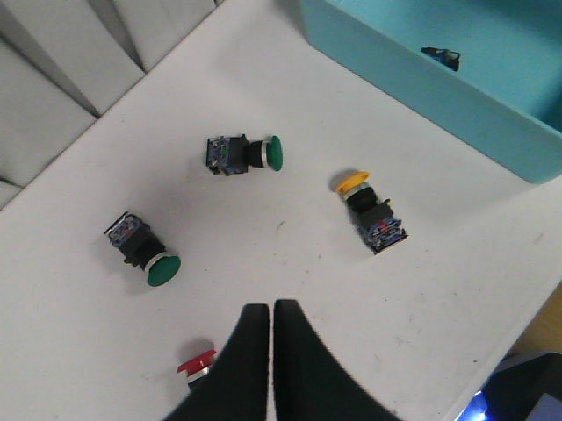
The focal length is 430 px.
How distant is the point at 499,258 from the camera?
40.7 cm

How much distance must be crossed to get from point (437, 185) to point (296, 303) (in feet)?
1.21

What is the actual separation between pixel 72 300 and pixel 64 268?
34 millimetres

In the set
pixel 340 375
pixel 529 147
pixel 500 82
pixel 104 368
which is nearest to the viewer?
pixel 340 375

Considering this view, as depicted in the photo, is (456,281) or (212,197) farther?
(212,197)

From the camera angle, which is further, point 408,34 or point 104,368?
point 408,34

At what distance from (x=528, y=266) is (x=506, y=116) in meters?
0.14

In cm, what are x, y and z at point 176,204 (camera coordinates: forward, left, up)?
(46.1, 11.2, -1.5)

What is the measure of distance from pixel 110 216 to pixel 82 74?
147 millimetres

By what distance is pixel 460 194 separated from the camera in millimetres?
429

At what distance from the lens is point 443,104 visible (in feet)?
1.35

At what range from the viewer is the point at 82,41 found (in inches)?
15.32

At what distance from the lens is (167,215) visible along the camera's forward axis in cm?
45.8

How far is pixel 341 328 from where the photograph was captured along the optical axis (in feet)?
1.32

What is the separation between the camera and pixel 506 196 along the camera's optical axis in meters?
0.42

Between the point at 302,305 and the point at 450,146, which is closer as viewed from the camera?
the point at 302,305

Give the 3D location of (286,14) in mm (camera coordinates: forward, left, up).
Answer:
(512, -6, 209)

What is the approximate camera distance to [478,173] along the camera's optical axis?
43.3cm

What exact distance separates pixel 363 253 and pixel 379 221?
0.04 metres

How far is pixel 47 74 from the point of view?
401 millimetres

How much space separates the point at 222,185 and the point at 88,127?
0.565ft

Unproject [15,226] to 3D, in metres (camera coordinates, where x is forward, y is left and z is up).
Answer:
(0.459, 0.281, -0.038)

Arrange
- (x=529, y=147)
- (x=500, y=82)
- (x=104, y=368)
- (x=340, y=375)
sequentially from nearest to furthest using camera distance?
1. (x=340, y=375)
2. (x=529, y=147)
3. (x=104, y=368)
4. (x=500, y=82)
